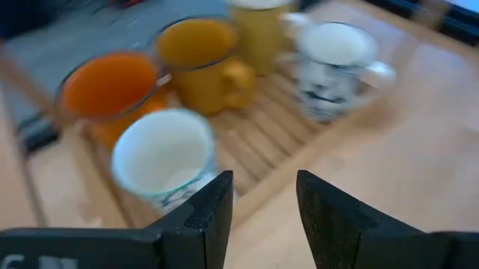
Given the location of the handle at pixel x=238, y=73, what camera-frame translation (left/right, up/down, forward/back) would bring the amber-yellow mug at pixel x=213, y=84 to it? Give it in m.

right: 0.031, then up: 0.011, then back: 0.010

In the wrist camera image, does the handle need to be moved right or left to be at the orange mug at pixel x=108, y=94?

left

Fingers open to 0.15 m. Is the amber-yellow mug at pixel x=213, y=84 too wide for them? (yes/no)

No.

